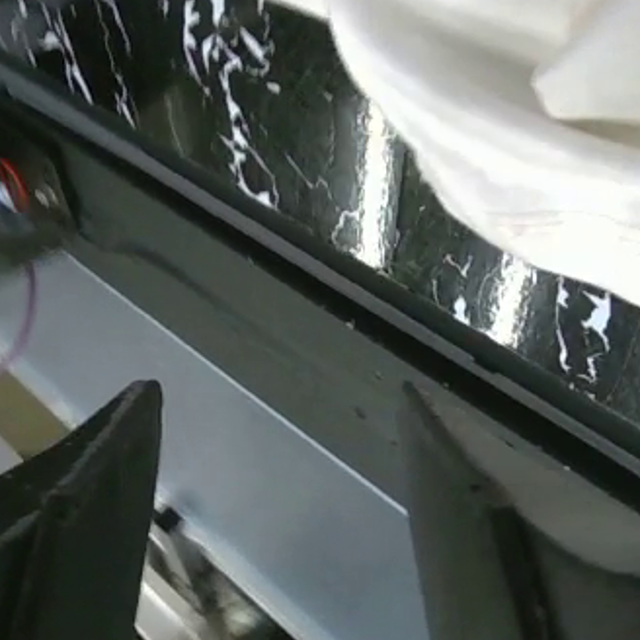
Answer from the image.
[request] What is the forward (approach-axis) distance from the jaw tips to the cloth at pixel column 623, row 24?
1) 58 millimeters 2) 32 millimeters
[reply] 1) 58 millimeters
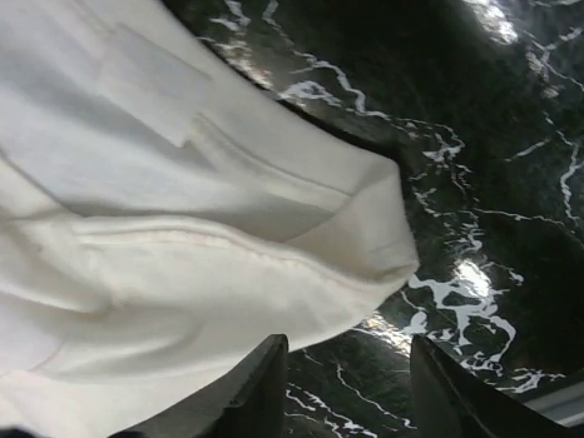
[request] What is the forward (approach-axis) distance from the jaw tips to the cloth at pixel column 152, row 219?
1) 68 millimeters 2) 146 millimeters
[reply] 1) 68 millimeters
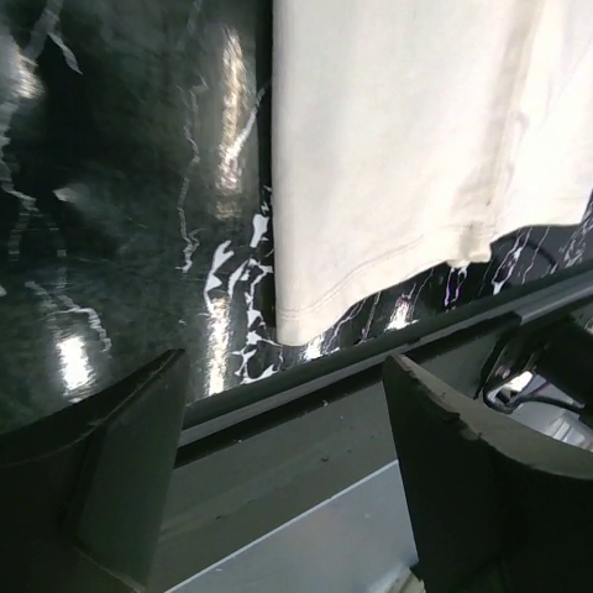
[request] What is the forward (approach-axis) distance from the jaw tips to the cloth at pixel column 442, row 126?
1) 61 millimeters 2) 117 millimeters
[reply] 2) 117 millimeters
